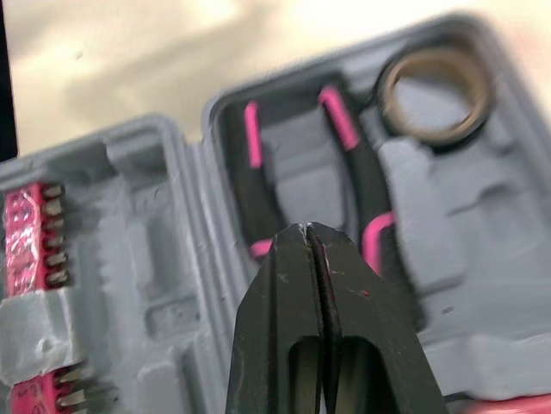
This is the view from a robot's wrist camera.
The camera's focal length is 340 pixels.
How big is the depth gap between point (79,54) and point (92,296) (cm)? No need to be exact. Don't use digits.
Four centimetres.
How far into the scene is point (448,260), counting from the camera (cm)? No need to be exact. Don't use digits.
Twelve centimetres.
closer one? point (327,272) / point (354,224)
Point (327,272).
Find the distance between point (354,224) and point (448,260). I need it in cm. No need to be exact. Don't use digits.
Three centimetres.
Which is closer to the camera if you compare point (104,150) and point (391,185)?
Point (391,185).
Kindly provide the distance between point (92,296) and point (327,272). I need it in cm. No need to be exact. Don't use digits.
Eleven centimetres.
